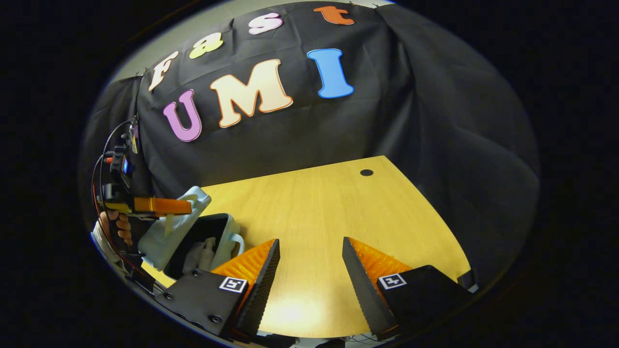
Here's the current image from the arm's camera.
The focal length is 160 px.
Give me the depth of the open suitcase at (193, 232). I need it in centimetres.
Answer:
Around 41.4 cm
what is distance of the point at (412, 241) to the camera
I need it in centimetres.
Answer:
Around 28.7 cm
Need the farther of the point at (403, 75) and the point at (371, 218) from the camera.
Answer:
The point at (403, 75)
